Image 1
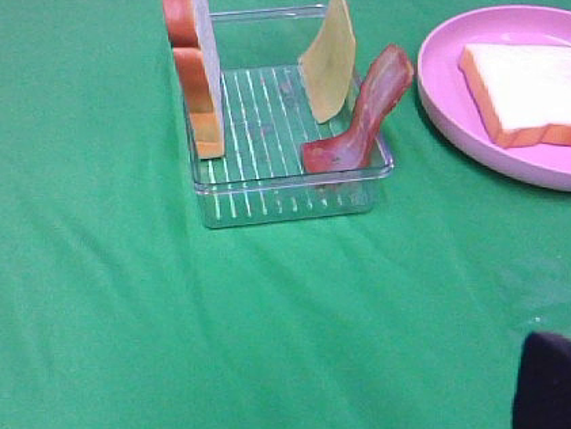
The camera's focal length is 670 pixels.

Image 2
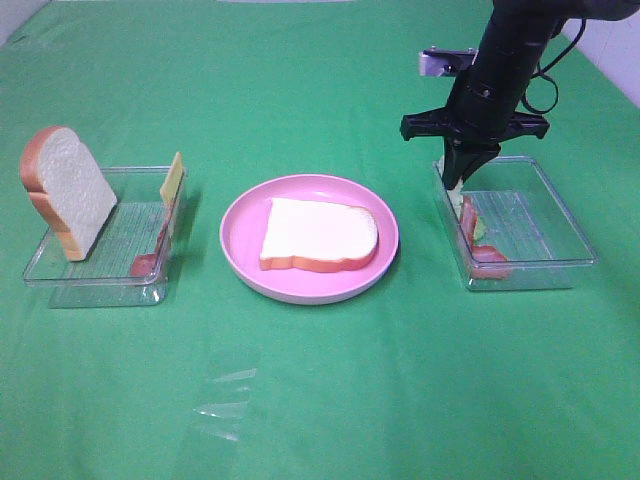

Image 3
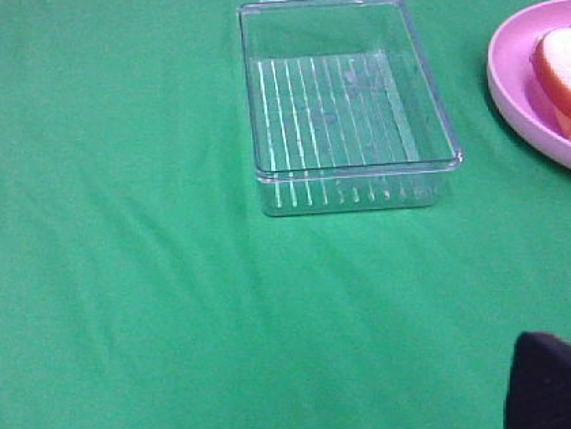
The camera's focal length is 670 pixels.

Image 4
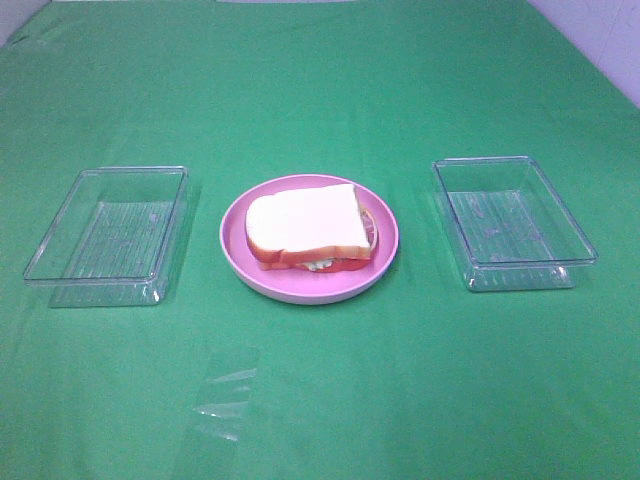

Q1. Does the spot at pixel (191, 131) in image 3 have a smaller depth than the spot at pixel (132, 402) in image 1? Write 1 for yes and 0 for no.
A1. 0

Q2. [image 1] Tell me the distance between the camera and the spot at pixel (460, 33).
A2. 0.591 meters

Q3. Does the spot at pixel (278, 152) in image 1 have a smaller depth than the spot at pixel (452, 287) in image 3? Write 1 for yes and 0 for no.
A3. 0

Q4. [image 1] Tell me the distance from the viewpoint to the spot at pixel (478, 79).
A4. 0.546 meters

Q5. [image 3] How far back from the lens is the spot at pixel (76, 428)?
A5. 0.365 meters

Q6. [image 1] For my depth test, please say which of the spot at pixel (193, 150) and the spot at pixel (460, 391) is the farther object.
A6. The spot at pixel (193, 150)

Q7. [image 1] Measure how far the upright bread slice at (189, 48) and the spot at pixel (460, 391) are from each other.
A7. 0.268 meters

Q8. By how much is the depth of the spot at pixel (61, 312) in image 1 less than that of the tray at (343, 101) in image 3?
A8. 0.125 meters

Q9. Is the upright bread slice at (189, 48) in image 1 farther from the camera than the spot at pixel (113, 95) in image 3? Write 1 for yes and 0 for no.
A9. 0

